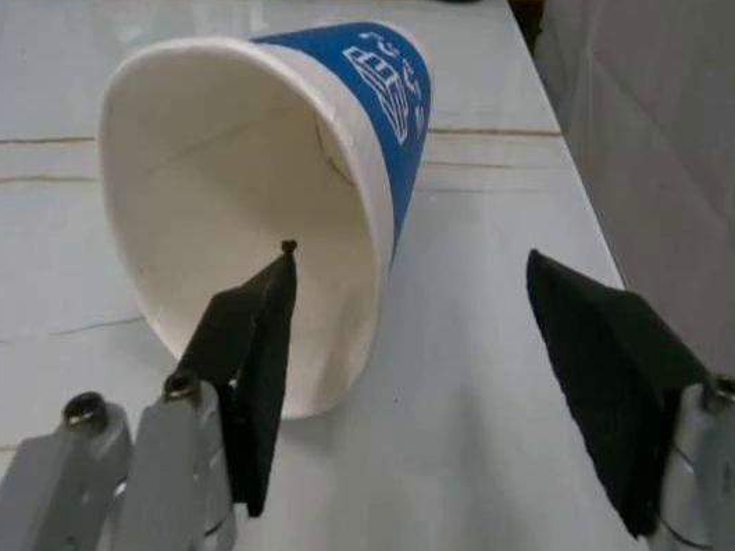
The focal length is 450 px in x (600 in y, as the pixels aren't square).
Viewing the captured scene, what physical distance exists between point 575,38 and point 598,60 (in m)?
0.185

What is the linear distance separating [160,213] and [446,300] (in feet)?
0.339

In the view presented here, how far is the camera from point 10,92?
0.257m

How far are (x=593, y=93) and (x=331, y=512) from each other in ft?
4.844

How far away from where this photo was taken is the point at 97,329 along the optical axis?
15.6 cm

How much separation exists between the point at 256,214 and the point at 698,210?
1.040m

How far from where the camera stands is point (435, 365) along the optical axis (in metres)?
0.154

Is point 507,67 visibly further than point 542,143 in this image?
Yes

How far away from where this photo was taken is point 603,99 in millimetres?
1288

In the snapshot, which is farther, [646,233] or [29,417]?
[646,233]

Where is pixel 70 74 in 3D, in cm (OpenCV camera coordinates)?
(-18.4, -9.4, 27.7)

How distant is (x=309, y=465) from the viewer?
5.11 inches

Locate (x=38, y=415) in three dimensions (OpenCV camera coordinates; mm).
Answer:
(-100, 32, 135)

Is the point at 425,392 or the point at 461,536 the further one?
the point at 425,392

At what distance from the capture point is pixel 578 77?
1436 millimetres

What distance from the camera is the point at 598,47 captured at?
52.38 inches

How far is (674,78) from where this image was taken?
39.48 inches
